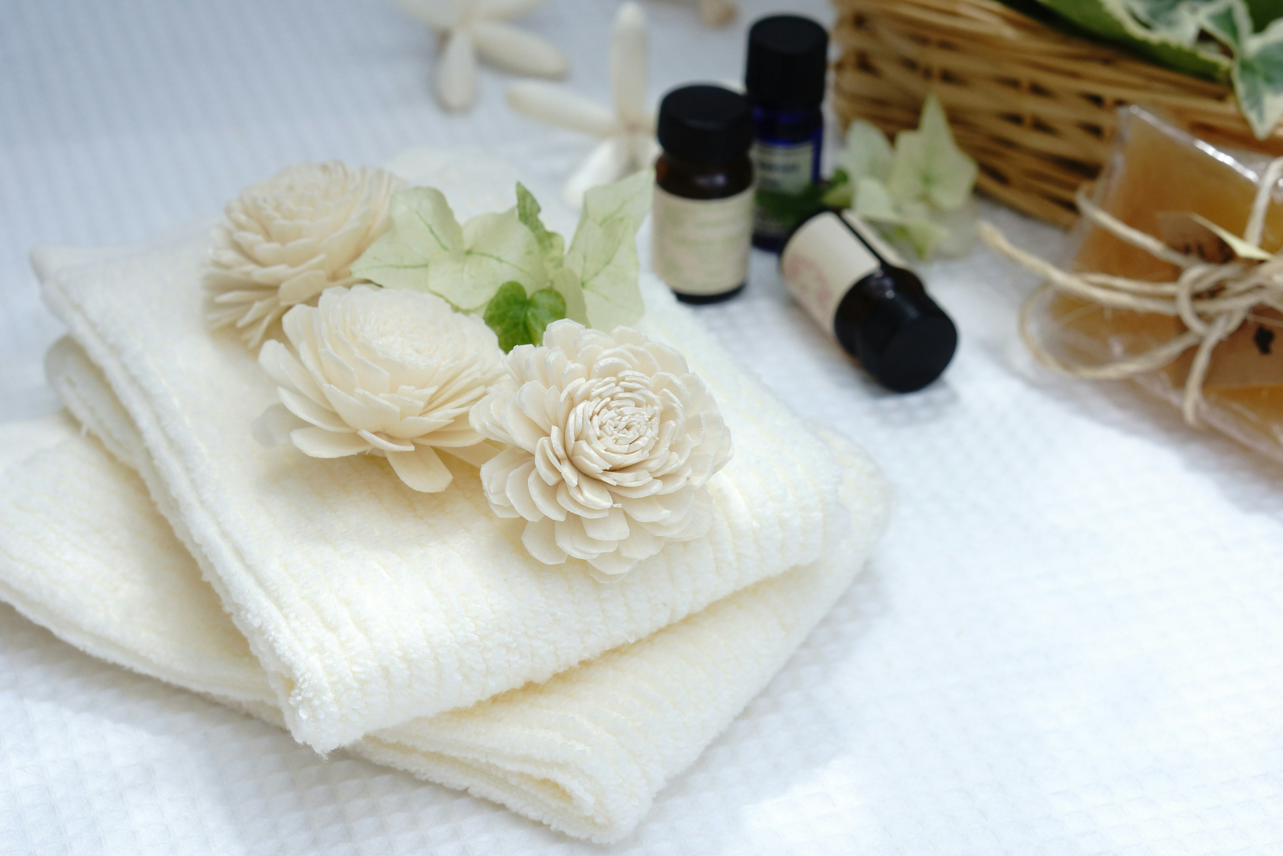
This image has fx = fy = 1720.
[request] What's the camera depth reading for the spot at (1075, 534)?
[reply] 40.4 centimetres
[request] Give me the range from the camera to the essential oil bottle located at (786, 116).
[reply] 45.2 centimetres
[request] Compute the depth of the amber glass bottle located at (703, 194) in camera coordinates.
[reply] 43.3 centimetres
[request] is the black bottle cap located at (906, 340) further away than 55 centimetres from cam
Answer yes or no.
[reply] no
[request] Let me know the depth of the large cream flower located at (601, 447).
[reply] 32.3 centimetres
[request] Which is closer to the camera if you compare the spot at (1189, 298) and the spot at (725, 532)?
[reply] the spot at (725, 532)
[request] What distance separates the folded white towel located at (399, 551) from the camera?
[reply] 33.6 centimetres
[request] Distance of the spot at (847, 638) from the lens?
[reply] 38.1 centimetres
